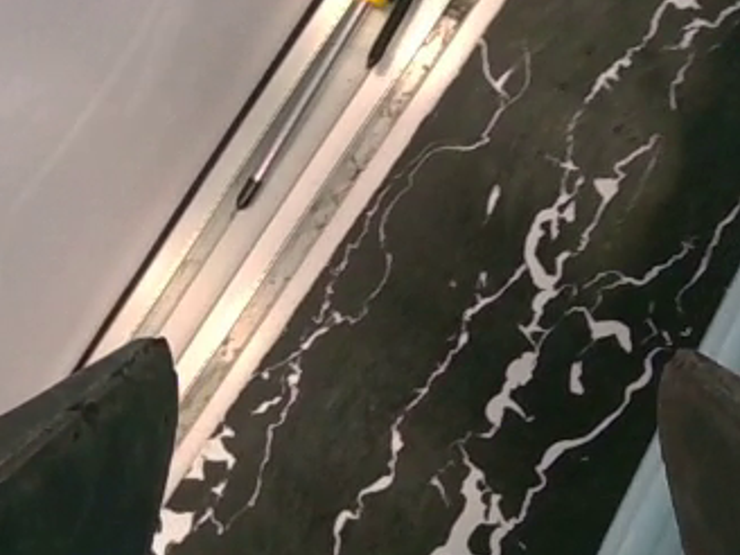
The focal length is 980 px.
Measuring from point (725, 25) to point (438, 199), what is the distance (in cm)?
11.4

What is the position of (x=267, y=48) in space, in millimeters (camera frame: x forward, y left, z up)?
(390, 40, 91)

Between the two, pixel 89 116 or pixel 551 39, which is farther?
pixel 551 39

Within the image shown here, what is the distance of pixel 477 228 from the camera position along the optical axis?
0.34 metres

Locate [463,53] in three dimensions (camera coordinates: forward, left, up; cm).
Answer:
(34.4, -3.4, 8.0)

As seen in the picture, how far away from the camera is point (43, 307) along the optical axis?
35.5cm

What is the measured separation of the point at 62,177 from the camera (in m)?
0.30

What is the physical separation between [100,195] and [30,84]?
8.9 centimetres

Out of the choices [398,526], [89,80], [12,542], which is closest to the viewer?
[12,542]

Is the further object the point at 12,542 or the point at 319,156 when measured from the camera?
the point at 319,156

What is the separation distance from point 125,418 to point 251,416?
0.780 ft

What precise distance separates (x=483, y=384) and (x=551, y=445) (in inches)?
1.26

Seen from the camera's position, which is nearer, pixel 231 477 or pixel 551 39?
pixel 551 39

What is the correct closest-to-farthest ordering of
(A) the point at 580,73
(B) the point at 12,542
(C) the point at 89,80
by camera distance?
(B) the point at 12,542, (C) the point at 89,80, (A) the point at 580,73

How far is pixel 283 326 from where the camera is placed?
36.3 centimetres

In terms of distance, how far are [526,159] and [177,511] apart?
18.5 cm

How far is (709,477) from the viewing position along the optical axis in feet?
0.41

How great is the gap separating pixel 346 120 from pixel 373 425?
0.12 m

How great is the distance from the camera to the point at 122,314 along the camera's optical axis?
0.43m

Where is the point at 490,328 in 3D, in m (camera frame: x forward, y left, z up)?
(0.345, -0.043, -0.018)

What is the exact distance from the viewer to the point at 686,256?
1.081 ft

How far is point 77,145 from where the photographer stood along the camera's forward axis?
0.958ft

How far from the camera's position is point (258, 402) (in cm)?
36.4
